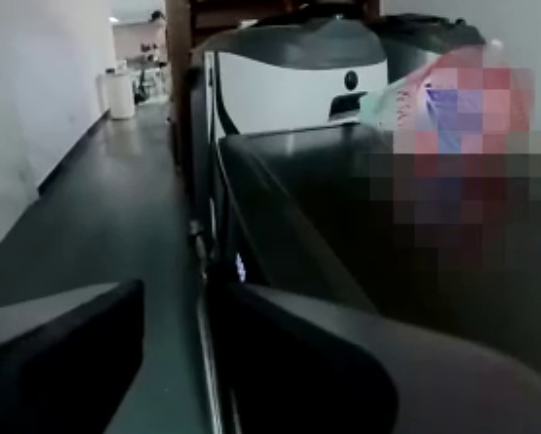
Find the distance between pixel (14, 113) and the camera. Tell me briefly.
Depth: 1.462 metres.

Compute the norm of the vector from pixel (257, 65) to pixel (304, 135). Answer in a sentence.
It's about 0.271 metres.

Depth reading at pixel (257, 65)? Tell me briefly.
0.696 metres from the camera.

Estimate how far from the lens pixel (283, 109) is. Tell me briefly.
0.731 metres.

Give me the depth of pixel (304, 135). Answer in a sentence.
I'd estimate 0.579 metres.

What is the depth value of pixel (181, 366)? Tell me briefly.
1.006 metres.

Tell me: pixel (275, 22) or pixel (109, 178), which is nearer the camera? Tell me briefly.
Pixel (275, 22), it seems.

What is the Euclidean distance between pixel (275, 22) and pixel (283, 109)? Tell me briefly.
roughly 0.314 metres

